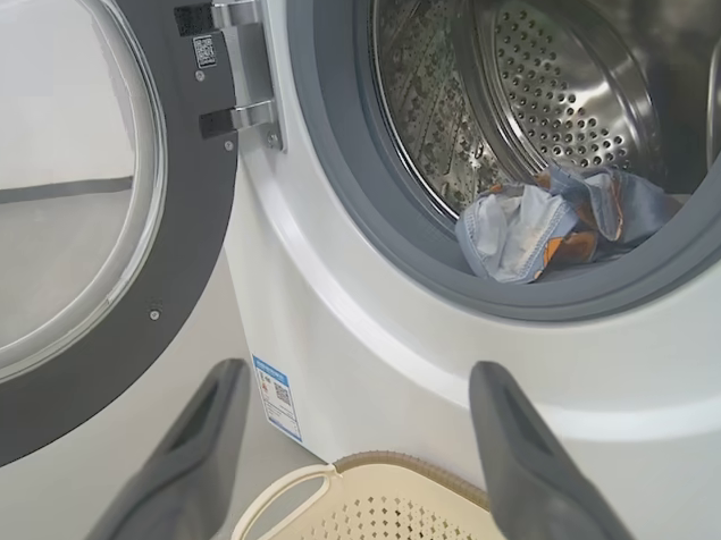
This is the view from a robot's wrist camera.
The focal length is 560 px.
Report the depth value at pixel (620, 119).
about 651 mm
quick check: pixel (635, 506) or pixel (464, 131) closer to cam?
pixel (635, 506)
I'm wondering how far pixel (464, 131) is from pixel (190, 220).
about 401 mm
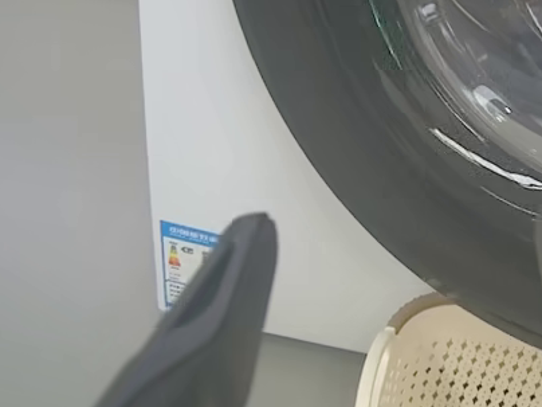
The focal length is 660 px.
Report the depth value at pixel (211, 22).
about 459 mm
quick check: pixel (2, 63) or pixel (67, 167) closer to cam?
pixel (67, 167)
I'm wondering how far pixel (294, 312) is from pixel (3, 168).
about 422 mm
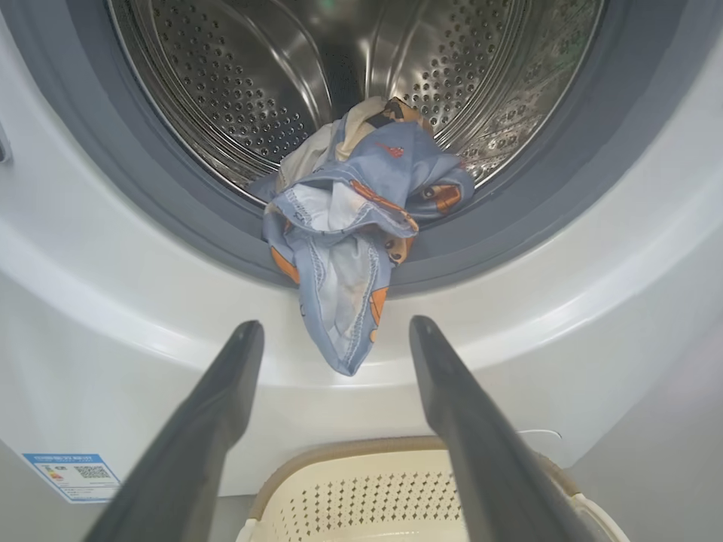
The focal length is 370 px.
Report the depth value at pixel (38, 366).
about 235 mm
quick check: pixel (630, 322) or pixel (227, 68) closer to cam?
pixel (630, 322)
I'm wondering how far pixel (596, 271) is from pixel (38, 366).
about 398 mm
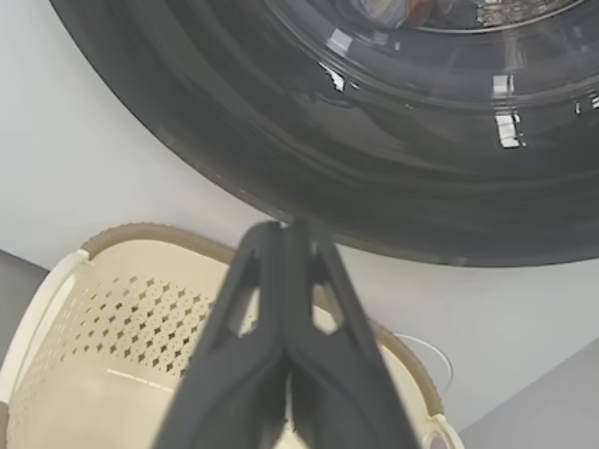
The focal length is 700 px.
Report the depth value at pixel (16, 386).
about 392 mm
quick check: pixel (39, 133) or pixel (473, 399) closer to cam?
pixel (39, 133)
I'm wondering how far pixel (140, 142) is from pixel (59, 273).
about 106 mm
